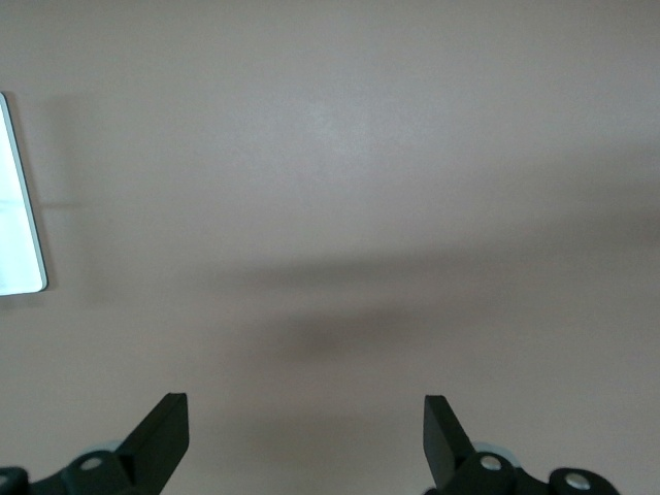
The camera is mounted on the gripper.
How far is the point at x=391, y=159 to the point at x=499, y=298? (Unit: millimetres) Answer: 213 millimetres
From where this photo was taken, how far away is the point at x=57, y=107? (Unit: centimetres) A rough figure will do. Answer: 46 centimetres
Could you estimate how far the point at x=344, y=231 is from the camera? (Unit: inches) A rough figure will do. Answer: 19 inches
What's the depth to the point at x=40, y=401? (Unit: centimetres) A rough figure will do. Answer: 52 centimetres
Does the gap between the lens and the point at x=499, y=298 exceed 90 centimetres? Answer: no
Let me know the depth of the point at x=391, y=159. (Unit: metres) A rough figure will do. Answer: 0.46 metres
